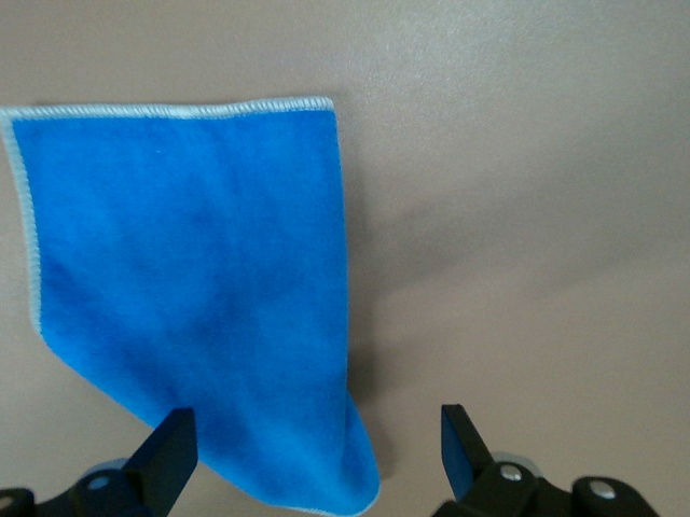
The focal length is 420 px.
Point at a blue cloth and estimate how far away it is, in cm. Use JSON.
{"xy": [185, 225], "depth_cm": 22.7}
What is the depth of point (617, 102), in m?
0.21
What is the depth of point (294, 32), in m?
0.20
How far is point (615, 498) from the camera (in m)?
0.09
